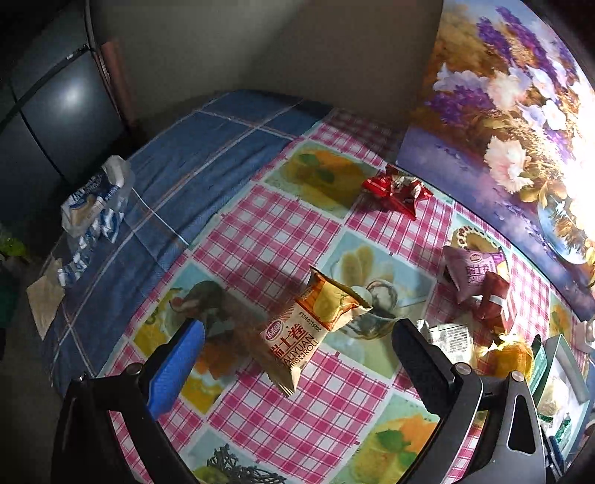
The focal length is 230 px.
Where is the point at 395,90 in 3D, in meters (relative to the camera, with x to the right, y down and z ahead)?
(0.174, -0.291, 0.295)

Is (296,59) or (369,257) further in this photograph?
(296,59)

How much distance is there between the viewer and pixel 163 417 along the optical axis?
157 mm

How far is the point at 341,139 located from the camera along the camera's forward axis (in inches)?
13.00

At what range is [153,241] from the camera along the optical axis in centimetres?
24.9

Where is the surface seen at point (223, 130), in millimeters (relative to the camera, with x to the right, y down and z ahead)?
(-133, -226, 354)

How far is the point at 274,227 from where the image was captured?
0.254 metres

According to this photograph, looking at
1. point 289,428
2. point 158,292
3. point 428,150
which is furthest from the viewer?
point 428,150

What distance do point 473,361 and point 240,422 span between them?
245mm

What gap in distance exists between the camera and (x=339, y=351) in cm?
19.2

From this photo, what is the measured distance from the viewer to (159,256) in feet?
0.785

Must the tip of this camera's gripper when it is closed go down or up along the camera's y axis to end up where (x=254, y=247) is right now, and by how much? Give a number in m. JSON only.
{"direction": "up", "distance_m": 0.043}

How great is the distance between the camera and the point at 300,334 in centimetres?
16.5

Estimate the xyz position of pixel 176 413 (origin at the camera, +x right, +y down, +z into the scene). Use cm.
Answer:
(-11.8, 15.3, 16.1)

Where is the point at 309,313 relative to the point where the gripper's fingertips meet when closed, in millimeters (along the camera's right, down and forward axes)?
(11, 10, 42)

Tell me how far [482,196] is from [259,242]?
31.4cm

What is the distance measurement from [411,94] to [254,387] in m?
0.474

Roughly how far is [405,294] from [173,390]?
21.7cm

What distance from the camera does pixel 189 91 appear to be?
21.46 inches

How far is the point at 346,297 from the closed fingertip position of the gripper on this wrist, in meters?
0.064

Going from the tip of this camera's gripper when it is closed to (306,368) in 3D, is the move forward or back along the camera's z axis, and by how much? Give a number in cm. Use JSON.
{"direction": "forward", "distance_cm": 5.5}

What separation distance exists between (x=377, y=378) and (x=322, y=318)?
3.31 inches

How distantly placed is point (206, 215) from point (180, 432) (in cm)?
24.9

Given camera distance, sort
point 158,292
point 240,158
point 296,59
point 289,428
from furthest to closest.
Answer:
1. point 296,59
2. point 240,158
3. point 158,292
4. point 289,428

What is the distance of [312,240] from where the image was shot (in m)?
0.245

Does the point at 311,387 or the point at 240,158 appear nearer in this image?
the point at 311,387

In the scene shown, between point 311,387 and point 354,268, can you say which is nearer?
point 311,387
